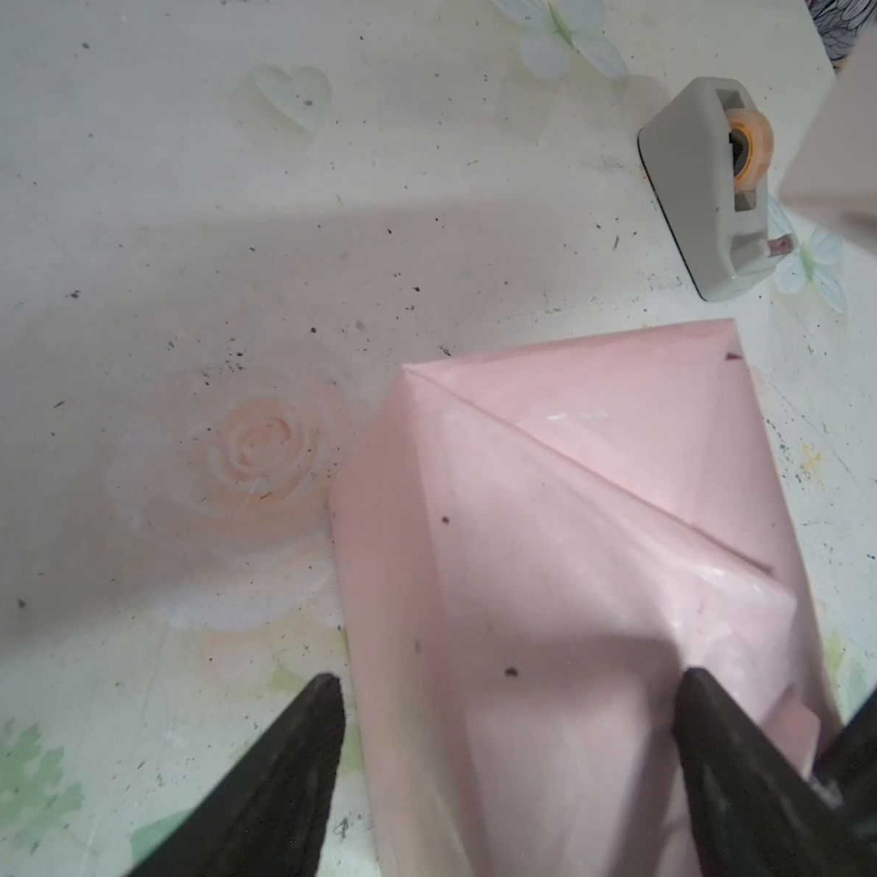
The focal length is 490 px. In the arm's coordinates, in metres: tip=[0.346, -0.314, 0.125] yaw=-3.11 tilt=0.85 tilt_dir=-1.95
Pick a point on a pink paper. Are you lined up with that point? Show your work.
Pink paper: at (565, 543)
Where the gripper would land if lowered straight down: (507, 707)
Offset right in the picture ≈ 0.003 m
Offset up in the picture ≈ 0.027 m
Picture right, in the arm's axes = (cos(yaw), sin(yaw)) = (cos(-3.11), sin(-3.11)) = (-1.000, -0.032)
Picture up, in the arm's axes = (-sin(yaw), cos(yaw)) = (0.032, -1.000)
Move = offset right × picture right + offset up × picture up = 0.003 × (-1.000, -0.032) + 0.027 × (0.032, -1.000) = (-0.002, -0.027) m
Goal = tip + move = (0.346, -0.314) + (-0.002, -0.027) = (0.344, -0.341) m
Distance to move = √((-0.002)² + (-0.027)²) = 0.027 m
Lined up (within 0.02 m)? 0.027 ≥ 0.02, so no
